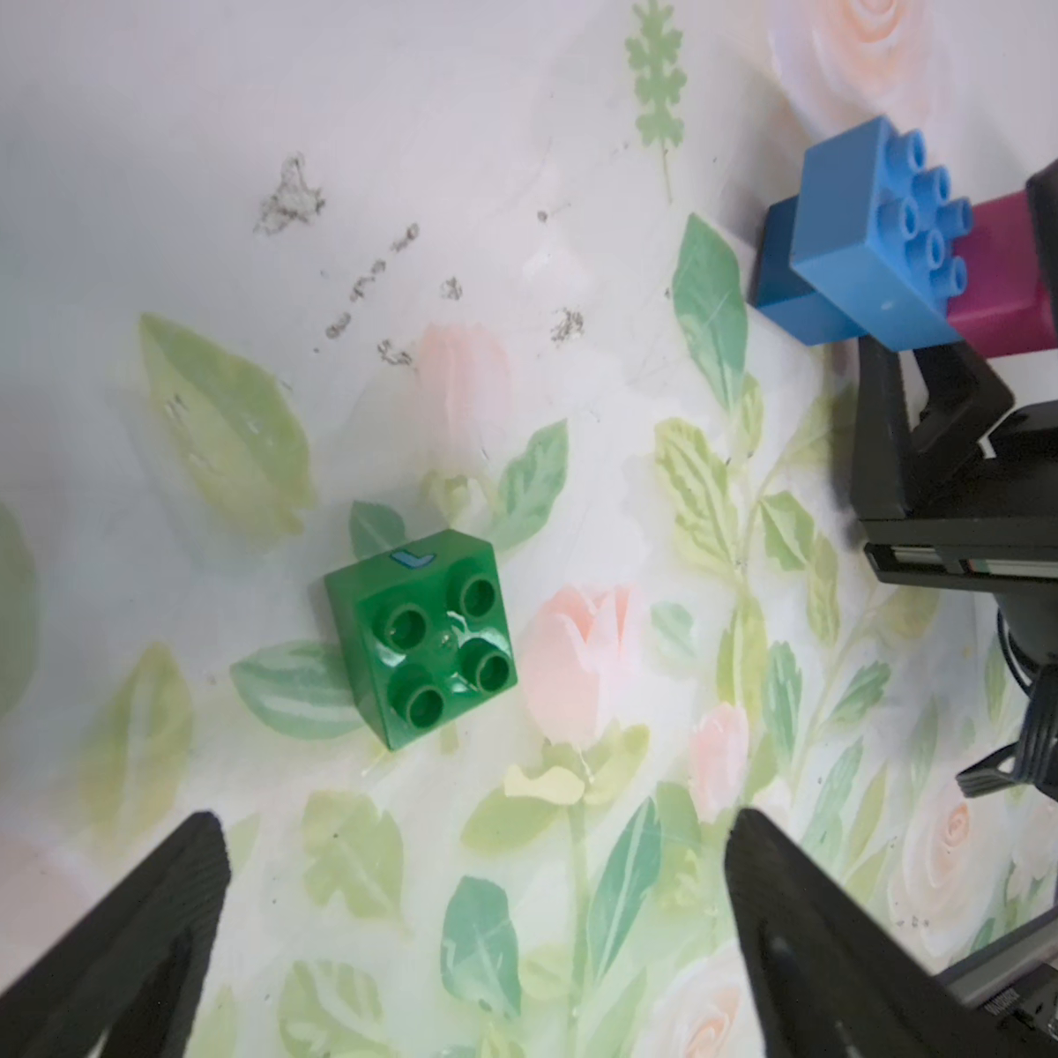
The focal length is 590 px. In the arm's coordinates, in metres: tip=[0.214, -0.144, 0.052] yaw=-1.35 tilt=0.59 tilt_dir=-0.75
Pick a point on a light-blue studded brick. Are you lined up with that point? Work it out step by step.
Light-blue studded brick: at (872, 246)
Spot straight below the gripper: (411, 756)
Gap right in the image ≈ 0.117 m
Gap up in the image ≈ 0.103 m
Image right, in the arm's axes = (cos(yaw), sin(yaw)) = (cos(-1.35), sin(-1.35)) = (0.219, -0.976)
Image up, in the arm's axes = (-sin(yaw), cos(yaw)) = (0.976, 0.219)
Move = gap right × image right + gap up × image up = 0.117 × (0.219, -0.976) + 0.103 × (0.976, 0.219) = (0.126, -0.092) m
Goal = tip + move = (0.214, -0.144) + (0.126, -0.092) = (0.340, -0.236) m
Length of the move = √(0.126² + (-0.092)²) = 0.156 m
Lined up (within 0.02 m)? 0.156 ≥ 0.02, so no
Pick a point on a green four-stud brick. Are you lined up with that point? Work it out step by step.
Green four-stud brick: at (420, 637)
Spot straight below the gripper: (411, 756)
Gap right in the image ≈ 0.001 m
Gap up in the image ≈ 0.024 m
Image right, in the arm's axes = (cos(yaw), sin(yaw)) = (cos(-1.35), sin(-1.35)) = (0.219, -0.976)
Image up, in the arm's axes = (-sin(yaw), cos(yaw)) = (0.976, 0.219)
Move = gap right × image right + gap up × image up = 0.001 × (0.219, -0.976) + 0.024 × (0.976, 0.219) = (0.024, 0.004) m
Goal = tip + move = (0.214, -0.144) + (0.024, 0.004) = (0.238, -0.140) m
Length of the move = √(0.024² + 0.004²) = 0.024 m
Lined up (within 0.02 m)? 0.024 ≥ 0.02, so no
